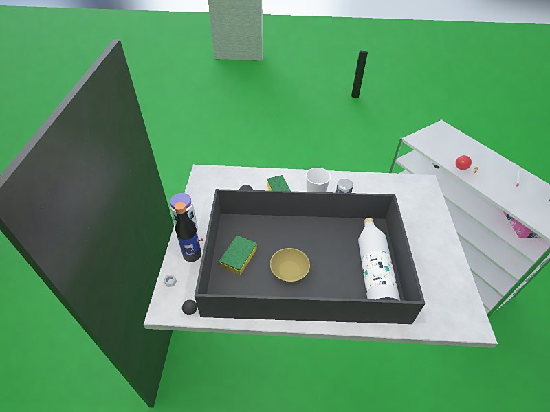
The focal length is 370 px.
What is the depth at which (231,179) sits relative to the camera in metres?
1.440

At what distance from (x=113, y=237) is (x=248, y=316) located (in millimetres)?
503

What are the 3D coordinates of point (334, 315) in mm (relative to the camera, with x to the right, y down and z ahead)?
(164, 302, 1015)

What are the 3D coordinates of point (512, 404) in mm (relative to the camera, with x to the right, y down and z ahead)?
(1070, 897, 1659)

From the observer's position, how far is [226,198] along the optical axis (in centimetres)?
125.2

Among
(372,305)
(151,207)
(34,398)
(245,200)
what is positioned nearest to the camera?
(372,305)

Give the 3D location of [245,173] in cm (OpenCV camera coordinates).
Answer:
(-11.6, -13.0, 146.5)

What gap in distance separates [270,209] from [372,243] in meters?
0.369

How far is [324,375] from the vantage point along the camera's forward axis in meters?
1.733

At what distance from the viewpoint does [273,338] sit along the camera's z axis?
1.852m

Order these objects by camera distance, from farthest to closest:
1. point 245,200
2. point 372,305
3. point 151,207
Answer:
point 151,207 → point 245,200 → point 372,305

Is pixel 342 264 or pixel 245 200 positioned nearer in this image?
pixel 342 264

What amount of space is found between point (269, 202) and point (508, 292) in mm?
1225

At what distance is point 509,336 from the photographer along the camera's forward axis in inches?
73.85

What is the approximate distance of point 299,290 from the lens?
1107 millimetres

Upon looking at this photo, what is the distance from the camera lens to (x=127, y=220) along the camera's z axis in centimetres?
126.6

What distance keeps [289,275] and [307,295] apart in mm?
86

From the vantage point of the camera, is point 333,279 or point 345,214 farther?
point 345,214

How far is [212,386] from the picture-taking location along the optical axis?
1.693 meters

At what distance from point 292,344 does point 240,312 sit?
92.6 centimetres

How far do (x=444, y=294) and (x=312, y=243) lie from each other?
16.83 inches

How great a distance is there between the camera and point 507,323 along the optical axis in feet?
6.320
